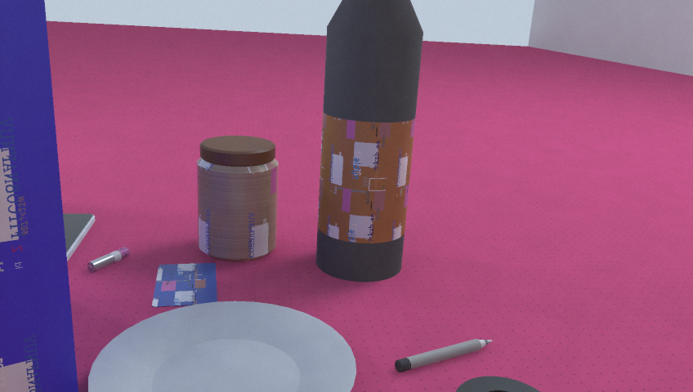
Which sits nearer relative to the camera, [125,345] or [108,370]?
[108,370]

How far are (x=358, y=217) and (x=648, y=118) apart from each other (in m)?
1.389

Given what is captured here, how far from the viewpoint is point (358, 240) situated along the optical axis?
0.572 m

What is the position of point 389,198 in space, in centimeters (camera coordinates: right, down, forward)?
(4.0, 0.2, 56.5)

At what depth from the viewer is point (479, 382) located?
1.329ft

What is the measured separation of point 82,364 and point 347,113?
0.953 ft

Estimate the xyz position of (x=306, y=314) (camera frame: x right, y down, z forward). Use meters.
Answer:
(-0.032, 0.094, 0.484)

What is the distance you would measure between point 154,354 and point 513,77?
233.3 cm

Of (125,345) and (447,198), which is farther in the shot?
(447,198)

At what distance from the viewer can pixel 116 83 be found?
1706 millimetres

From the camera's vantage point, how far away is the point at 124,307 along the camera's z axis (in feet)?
1.676

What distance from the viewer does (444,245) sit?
68.7cm

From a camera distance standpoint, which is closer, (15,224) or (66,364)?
(15,224)

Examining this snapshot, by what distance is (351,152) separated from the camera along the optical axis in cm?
54.8

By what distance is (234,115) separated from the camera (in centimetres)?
135.7

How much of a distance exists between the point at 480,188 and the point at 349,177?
0.413 metres

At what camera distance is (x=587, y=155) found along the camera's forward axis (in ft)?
3.865
